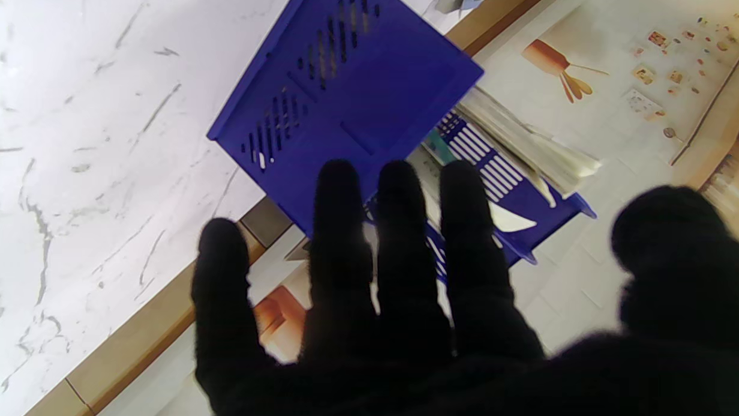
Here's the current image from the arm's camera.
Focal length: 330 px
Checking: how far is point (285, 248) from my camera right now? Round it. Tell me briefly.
Point (285, 248) appears at a camera distance of 59 centimetres.
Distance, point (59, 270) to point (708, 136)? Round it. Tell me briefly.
Straight-line distance, point (59, 270) to point (708, 136): 97 centimetres.
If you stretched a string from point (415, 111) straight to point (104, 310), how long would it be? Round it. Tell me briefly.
The distance separating point (415, 111) and point (104, 310) is roughly 41 centimetres.
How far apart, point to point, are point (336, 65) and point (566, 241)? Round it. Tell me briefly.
The direct distance between point (336, 65) and point (566, 241) works out to 60 centimetres.
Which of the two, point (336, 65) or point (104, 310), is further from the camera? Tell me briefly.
Of point (336, 65) and point (104, 310), the more distant from the viewpoint is point (104, 310).
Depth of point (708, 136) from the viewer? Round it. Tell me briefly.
Point (708, 136) is at a depth of 62 centimetres.
